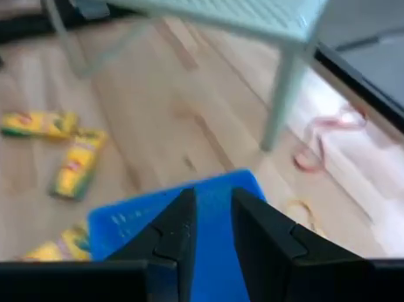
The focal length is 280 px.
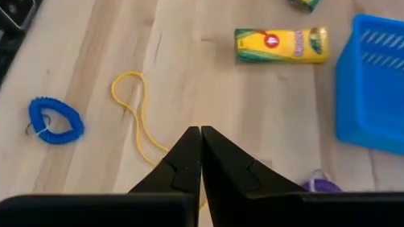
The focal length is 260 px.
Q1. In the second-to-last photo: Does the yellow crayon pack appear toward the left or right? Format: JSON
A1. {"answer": "left"}

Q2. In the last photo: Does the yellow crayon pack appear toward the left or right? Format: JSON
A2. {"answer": "right"}

